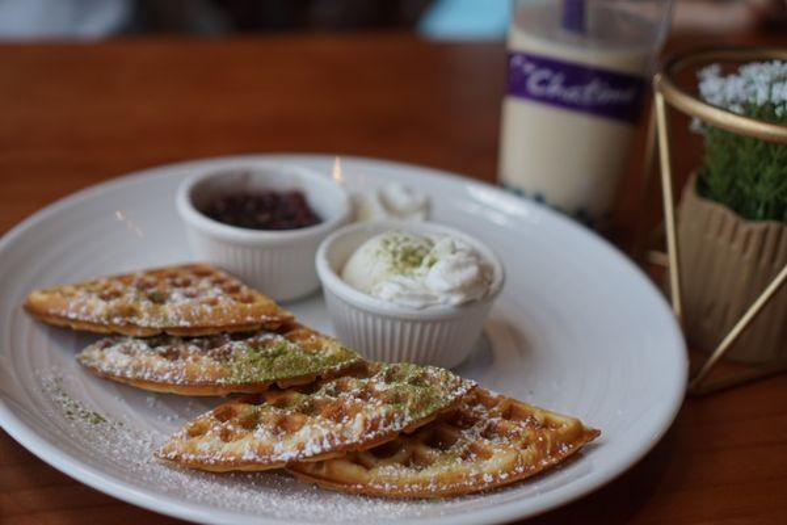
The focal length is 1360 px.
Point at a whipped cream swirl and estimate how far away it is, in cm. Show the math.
Location: (419, 271)
Opposite edges: (345, 264), (491, 276)
Span in the image = √((491 − 345)² + (276 − 264)²) = 146 px
True span ≈ 5.9 cm
Distance from the camera = focal length × true span / span in the image = 1360 × 5.9 / 146 = 55.0 cm
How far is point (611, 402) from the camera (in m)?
0.521
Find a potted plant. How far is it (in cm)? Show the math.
Location: (736, 215)
Opposite edges: (731, 357), (744, 66)
Span in the image = √((744 − 731)² + (357 − 66)²) = 291 px
True span ≈ 11.9 cm
Distance from the camera = focal length × true span / span in the image = 1360 × 11.9 / 291 = 55.6 cm
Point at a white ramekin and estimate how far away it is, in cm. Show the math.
Location: (399, 320)
Opposite edges: (318, 271), (479, 336)
Span in the image = √((479 − 318)² + (336 − 271)²) = 174 px
True span ≈ 7.0 cm
Distance from the camera = focal length × true span / span in the image = 1360 × 7.0 / 174 = 54.7 cm
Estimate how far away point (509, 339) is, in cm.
57.9
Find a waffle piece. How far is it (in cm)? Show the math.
Location: (316, 419)
Opposite edges: (159, 456), (471, 382)
Span in the image = √((471 − 159)² + (456 − 382)²) = 321 px
True span ≈ 11.1 cm
Distance from the camera = focal length × true span / span in the image = 1360 × 11.1 / 321 = 47.0 cm
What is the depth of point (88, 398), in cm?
51.4
